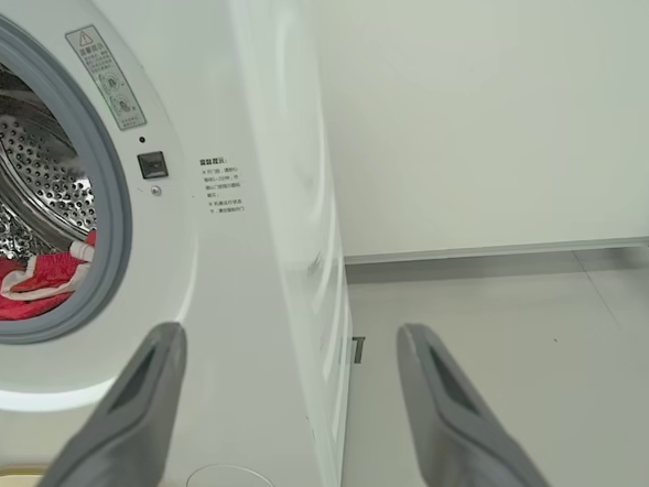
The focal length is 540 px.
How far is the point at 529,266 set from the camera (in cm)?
106.5

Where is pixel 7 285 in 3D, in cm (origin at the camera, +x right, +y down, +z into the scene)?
(-33.4, 4.1, 53.5)

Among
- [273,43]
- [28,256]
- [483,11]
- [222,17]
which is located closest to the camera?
[222,17]

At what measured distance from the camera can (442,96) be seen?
0.92m

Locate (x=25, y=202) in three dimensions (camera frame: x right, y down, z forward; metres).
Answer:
(-0.393, -0.057, 0.689)

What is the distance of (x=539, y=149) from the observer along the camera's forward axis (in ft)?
3.07

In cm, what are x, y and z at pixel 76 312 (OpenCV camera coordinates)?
(-23.5, 6.3, 48.6)

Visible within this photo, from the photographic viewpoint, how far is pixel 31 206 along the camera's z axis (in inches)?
27.05

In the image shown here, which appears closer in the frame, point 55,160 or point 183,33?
point 183,33

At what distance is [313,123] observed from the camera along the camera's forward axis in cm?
66.7

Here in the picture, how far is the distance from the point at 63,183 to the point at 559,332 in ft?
2.48

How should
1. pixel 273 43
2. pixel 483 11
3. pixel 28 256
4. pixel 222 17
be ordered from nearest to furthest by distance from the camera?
pixel 222 17 < pixel 273 43 < pixel 28 256 < pixel 483 11

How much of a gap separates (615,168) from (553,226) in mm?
124

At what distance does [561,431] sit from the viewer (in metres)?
0.66

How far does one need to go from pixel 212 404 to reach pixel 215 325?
3.54 inches

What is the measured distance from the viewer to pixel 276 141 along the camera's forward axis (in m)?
0.45

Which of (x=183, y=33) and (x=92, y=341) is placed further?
(x=92, y=341)

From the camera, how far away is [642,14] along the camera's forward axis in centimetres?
87.0

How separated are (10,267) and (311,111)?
38.3cm

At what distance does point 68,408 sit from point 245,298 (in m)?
0.23

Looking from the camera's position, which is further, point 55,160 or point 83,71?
point 55,160

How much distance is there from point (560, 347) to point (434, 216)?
30.5 centimetres

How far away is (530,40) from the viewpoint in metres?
0.89
